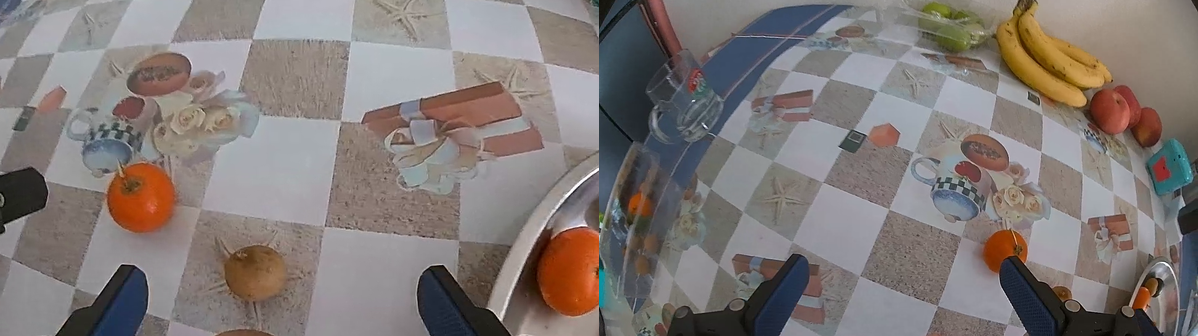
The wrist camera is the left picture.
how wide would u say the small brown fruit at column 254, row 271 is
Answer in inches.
Roughly 1.1 inches
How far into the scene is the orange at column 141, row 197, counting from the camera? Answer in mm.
Roughly 176 millimetres
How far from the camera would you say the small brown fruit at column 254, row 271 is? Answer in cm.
Roughly 15.4 centimetres
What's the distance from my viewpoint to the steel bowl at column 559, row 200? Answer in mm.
Roughly 130 millimetres
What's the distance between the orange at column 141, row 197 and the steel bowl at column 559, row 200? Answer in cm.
Roughly 19.3 centimetres
